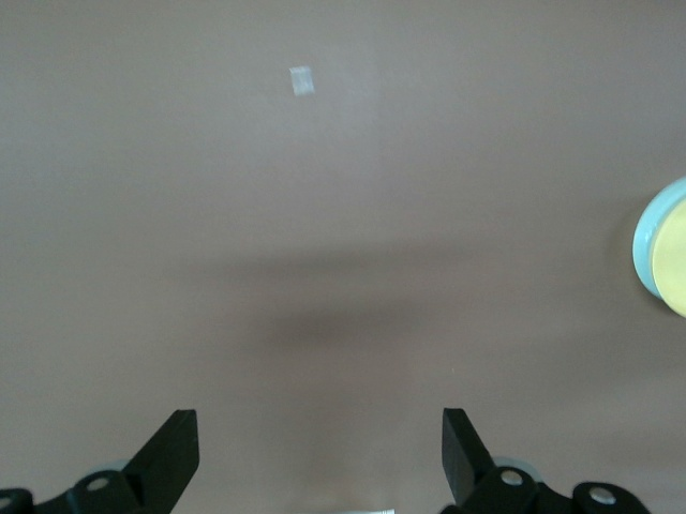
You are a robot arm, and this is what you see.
you're the gripper. is the small white tag at pixel [301, 75] less than 0.81 m from your fingertips? Return a boolean.
Answer:
True
